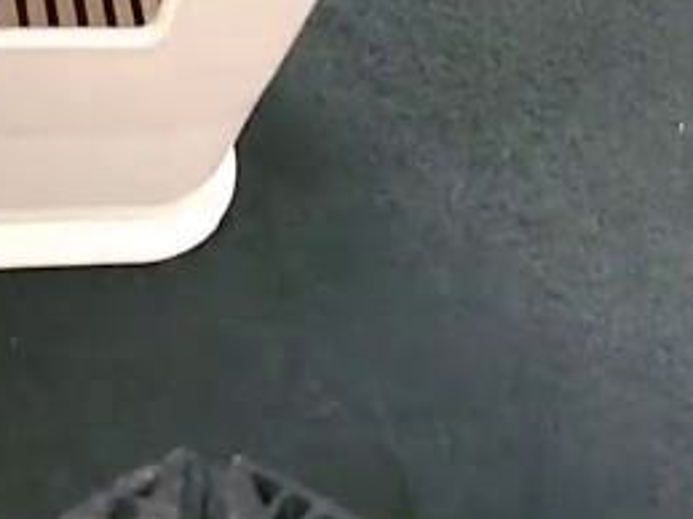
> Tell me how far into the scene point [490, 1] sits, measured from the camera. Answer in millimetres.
216mm
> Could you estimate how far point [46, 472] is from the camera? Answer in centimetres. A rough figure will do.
16cm
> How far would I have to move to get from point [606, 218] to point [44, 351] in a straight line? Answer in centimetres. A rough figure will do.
10cm
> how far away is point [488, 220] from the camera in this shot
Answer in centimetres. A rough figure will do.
20cm
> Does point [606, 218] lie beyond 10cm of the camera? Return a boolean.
true
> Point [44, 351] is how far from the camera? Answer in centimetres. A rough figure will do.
17cm
